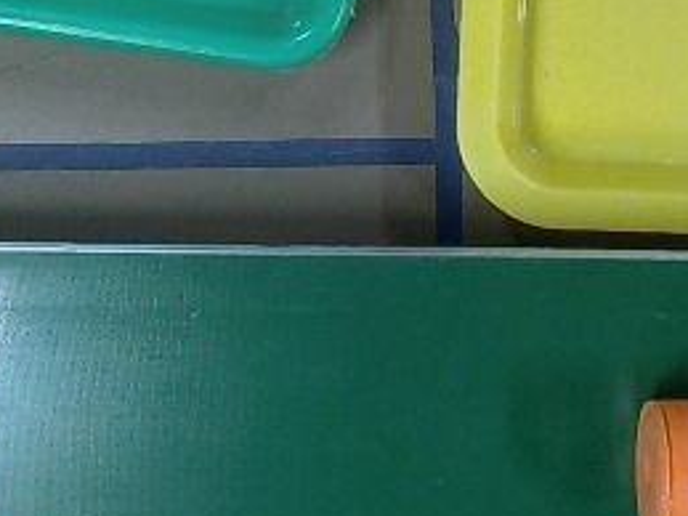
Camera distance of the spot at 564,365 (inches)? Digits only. 15.5
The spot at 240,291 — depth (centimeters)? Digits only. 39.7
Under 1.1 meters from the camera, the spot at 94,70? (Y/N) Y.
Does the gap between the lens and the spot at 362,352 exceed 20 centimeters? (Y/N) Y.
